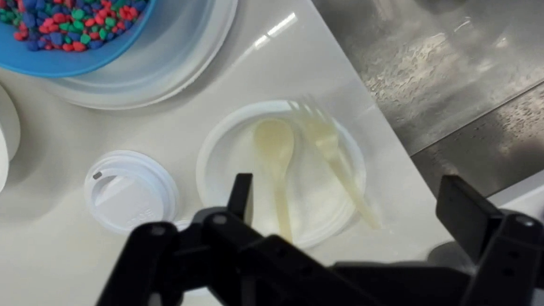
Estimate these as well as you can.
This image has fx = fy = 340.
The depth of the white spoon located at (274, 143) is 11.9 inches.
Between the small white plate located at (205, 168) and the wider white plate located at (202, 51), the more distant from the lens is the small white plate.
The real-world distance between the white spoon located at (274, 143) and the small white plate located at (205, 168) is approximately 2.6 inches.
